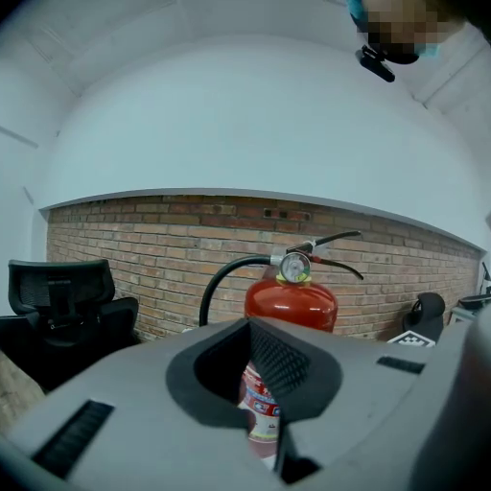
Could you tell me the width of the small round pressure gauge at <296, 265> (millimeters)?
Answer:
roughly 35 millimeters
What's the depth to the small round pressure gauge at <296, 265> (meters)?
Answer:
roughly 0.169 meters
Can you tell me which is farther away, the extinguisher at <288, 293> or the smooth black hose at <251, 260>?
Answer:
the smooth black hose
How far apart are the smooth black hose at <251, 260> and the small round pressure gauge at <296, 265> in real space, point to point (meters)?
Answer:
roughly 0.065 meters
